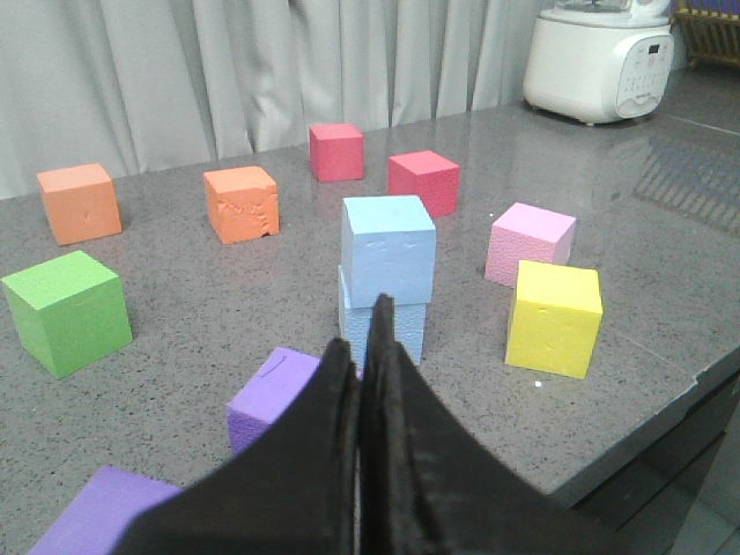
Comparing point (341, 190) and point (474, 57), the more distant object is point (474, 57).
Point (278, 54) appears at a camera distance of 80.3 centimetres.
The z-distance from the camera to point (89, 118) is 70.3 centimetres.
The estimated depth of point (23, 206) from the camera is 66.7 centimetres.
Between point (562, 131) and point (485, 464), the one closer to the camera is point (485, 464).
Measured point to point, point (562, 131) and point (341, 190) are 46.2 centimetres apart.
As the crow flies, point (89, 118) to point (485, 464) is 75.0 centimetres.
